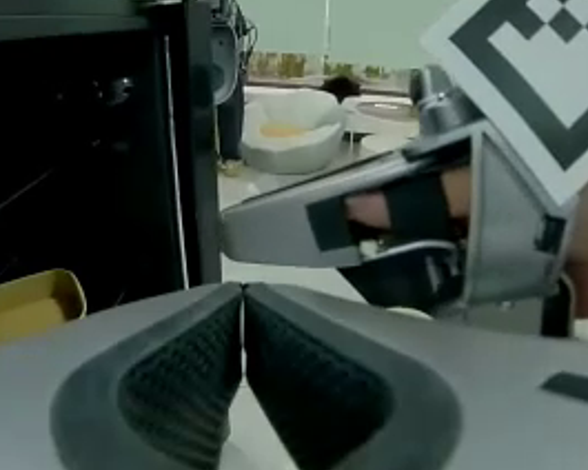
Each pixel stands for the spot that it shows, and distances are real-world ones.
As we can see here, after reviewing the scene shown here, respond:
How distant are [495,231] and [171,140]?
0.398 meters

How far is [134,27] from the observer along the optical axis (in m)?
0.261

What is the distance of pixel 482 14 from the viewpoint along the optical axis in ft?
0.269

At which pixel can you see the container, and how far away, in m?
(23, 307), 0.374 m

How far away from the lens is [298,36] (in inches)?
106.86

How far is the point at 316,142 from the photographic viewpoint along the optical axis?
2.265 meters

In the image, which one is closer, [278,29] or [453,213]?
[453,213]

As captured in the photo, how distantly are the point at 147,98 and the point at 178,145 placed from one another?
78 mm

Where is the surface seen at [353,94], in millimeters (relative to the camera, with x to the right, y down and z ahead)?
(567, -1212, 2809)

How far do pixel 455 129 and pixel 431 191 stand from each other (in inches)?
1.05

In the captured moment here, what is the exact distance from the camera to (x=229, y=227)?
168mm

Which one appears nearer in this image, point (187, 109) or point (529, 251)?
point (529, 251)

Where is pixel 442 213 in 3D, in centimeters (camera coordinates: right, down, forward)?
(5.3, -0.6, 12.1)

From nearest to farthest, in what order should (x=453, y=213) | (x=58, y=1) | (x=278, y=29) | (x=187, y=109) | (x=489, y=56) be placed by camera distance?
(x=489, y=56), (x=453, y=213), (x=58, y=1), (x=187, y=109), (x=278, y=29)

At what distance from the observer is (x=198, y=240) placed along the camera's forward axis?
494mm

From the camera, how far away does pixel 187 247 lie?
50.5 cm

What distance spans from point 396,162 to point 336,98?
2860 millimetres

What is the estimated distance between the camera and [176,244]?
0.489 metres
